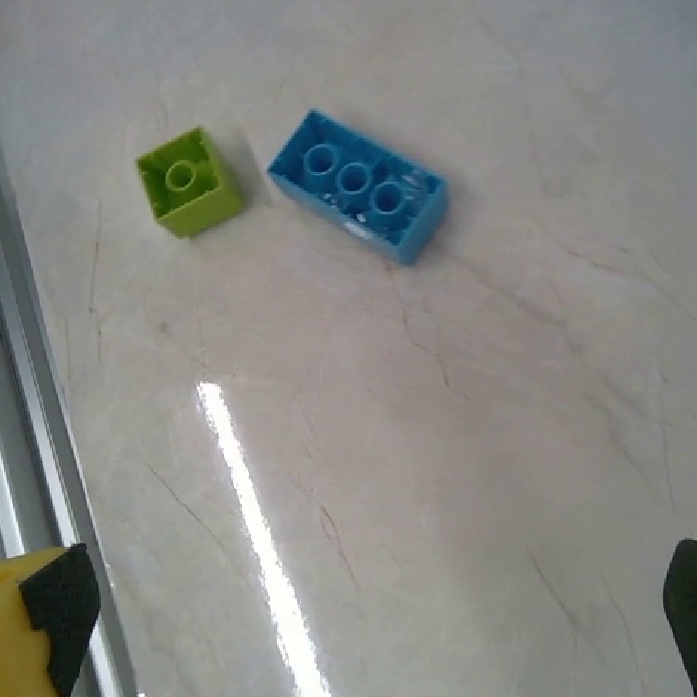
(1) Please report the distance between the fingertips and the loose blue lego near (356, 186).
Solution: Around 7in
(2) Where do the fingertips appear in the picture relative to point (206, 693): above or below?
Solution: Above
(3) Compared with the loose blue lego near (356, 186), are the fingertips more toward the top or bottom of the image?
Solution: Bottom
